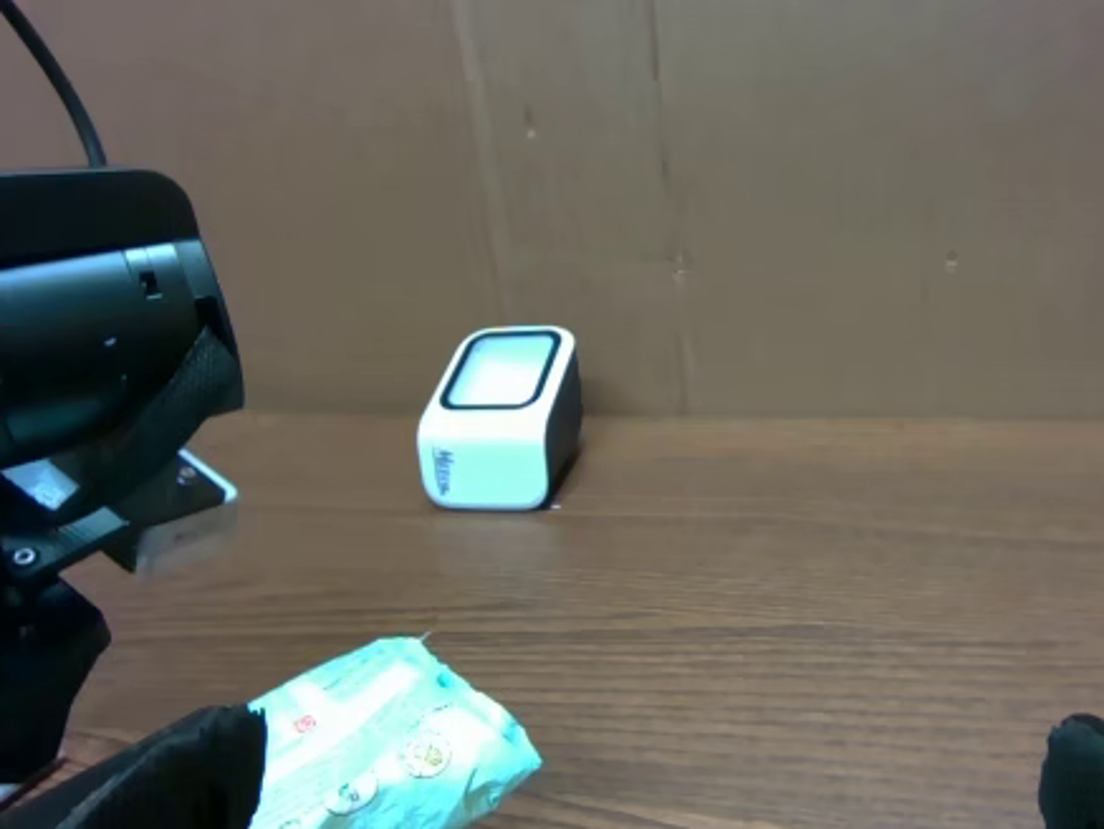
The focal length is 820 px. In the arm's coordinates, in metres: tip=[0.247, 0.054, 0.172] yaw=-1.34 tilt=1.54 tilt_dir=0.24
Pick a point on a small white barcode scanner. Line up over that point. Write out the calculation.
Small white barcode scanner: at (501, 420)
Going straight down, the gripper lands: below the image
Gap right in the image ≈ -0.115 m
Gap up in the image ≈ 0.406 m
Image right, in the arm's axes = (cos(yaw), sin(yaw)) = (cos(-1.34), sin(-1.34)) = (0.229, -0.973)
Image up, in the arm's axes = (-sin(yaw), cos(yaw)) = (0.973, 0.229)
Move = gap right * image right + gap up * image up = -0.115 * (0.229, -0.973) + 0.406 * (0.973, 0.229) = (0.369, 0.205) m
Goal = tip + move = (0.247, 0.054) + (0.369, 0.205) = (0.616, 0.259) m
Length of the move = sqrt(0.369^2 + 0.205^2) = 0.422 m
Lined up before moving (within 0.02 m)? 0.422 >= 0.02, so no
